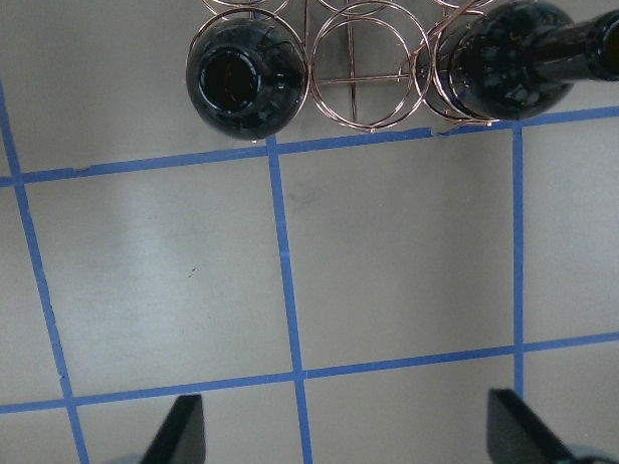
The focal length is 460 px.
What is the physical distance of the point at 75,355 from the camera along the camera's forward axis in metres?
0.484

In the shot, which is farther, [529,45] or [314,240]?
[314,240]

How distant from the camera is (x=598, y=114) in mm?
446

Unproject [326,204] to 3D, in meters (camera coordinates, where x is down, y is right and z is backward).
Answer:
(-0.027, 0.016, -0.457)

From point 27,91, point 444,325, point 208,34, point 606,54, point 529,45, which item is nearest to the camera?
point 606,54

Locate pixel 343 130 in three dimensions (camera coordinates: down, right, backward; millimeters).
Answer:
(-97, 32, -441)

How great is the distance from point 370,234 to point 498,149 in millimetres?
150

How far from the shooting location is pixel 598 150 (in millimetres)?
454

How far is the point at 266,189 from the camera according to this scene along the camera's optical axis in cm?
45.2

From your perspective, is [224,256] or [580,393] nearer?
[224,256]

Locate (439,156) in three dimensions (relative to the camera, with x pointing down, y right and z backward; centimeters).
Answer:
(-7.4, 12.6, -45.0)

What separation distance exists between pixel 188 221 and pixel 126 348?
0.498 feet

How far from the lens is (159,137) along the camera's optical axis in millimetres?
437

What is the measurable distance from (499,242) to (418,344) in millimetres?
136

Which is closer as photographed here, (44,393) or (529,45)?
(529,45)

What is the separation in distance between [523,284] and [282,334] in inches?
10.06

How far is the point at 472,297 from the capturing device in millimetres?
484

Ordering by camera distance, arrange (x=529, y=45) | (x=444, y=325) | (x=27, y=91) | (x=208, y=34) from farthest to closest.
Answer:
(x=444, y=325), (x=27, y=91), (x=208, y=34), (x=529, y=45)

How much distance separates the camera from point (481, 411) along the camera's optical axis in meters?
0.515

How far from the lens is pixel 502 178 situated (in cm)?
45.7

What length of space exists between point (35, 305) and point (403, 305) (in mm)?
375

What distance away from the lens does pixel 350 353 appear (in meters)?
0.494

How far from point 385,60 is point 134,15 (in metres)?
0.230
